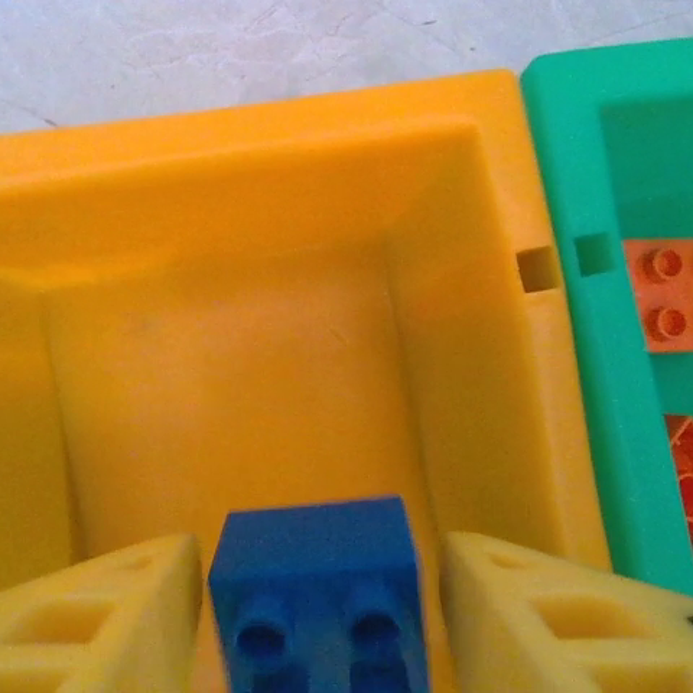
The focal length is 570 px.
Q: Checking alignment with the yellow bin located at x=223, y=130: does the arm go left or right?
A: Left
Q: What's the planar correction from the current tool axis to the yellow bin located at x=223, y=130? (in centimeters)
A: Left by 1.5 cm, then up by 6.4 cm
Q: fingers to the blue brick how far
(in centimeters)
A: Approx. 0.8 cm
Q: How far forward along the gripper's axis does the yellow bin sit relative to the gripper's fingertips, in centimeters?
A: Approx. 2.8 cm
